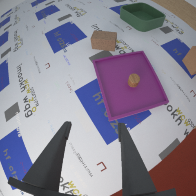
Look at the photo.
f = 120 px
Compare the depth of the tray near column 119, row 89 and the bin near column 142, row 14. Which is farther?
The bin.

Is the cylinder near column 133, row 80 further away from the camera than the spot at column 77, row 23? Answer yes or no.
No.

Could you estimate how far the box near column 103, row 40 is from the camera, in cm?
33.8 cm.

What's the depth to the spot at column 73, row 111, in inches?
12.2 in.

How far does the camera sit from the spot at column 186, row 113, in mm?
279 mm.

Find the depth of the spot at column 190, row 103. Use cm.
28.8 cm.

